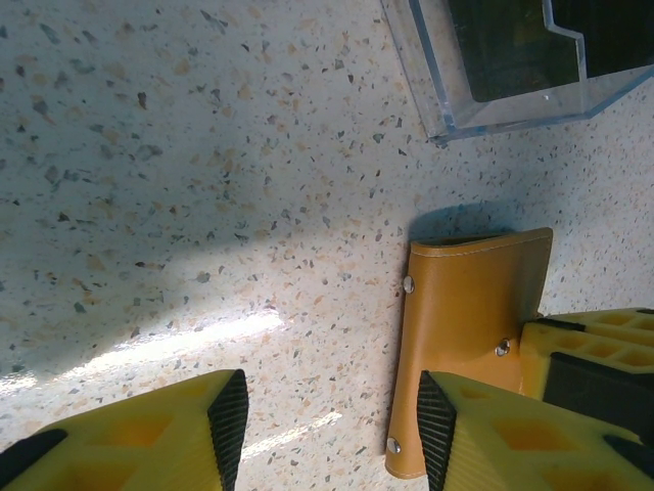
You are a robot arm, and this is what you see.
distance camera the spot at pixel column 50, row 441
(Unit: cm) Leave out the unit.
6.0

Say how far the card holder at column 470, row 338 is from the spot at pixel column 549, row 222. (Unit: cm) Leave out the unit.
8.4

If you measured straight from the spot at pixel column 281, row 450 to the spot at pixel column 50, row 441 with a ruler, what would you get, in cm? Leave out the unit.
10.1

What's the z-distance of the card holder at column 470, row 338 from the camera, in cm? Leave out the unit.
16.3

